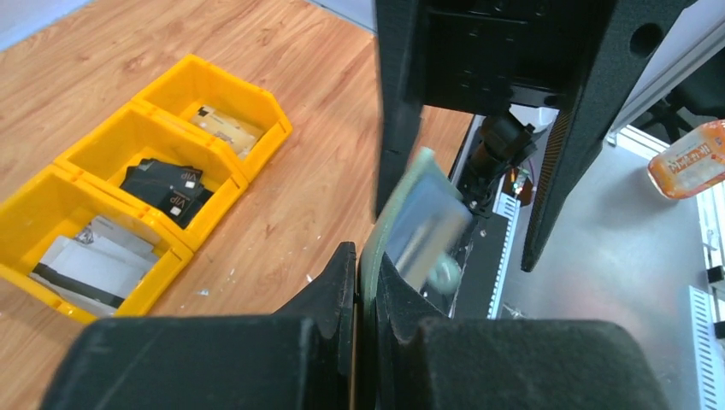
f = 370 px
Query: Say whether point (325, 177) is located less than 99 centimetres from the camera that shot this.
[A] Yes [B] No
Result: A
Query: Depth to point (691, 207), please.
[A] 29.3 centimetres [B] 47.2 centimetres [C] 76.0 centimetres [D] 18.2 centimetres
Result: C
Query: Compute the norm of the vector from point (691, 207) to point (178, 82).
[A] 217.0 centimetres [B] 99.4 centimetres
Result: B
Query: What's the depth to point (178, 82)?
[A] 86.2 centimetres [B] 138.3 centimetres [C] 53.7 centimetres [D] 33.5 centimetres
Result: C
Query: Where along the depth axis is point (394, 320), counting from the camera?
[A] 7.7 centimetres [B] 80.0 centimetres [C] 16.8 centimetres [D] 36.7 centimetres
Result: A
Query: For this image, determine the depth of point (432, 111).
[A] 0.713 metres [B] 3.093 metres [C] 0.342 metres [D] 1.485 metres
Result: A
